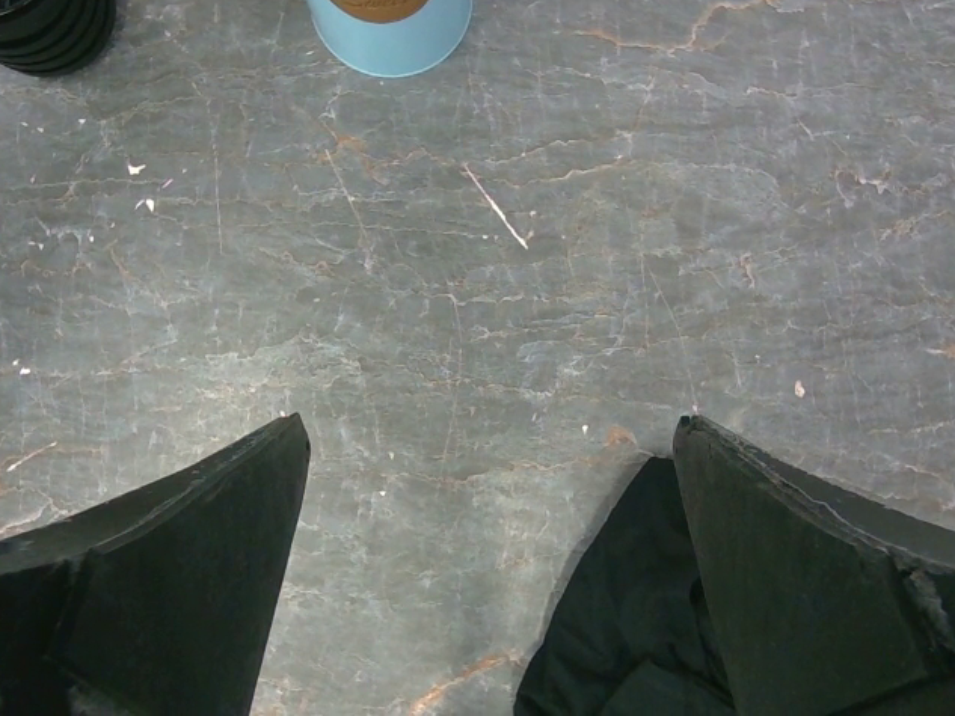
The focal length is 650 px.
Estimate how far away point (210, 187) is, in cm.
41.6
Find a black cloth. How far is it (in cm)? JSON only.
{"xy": [625, 662], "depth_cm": 36.1}
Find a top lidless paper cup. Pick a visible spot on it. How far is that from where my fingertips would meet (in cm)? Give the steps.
Where the fingertips would meet: at (489, 429), depth ~ 15.0 cm
Top lidless paper cup: at (389, 33), depth ~ 37.5 cm
Forward = object depth - fingertip depth = 37.5 - 15.0 = 22.5 cm
Right of the fingertips ~ -6.0 cm
Down from the fingertips ~ -20.3 cm
Straight-line distance = sqrt(forward**2 + right**2 + down**2) = sqrt(22.5**2 + (-6.0)**2 + (-20.3)**2) = 30.9 cm
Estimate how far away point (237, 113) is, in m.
0.419
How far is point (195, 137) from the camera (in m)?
0.417
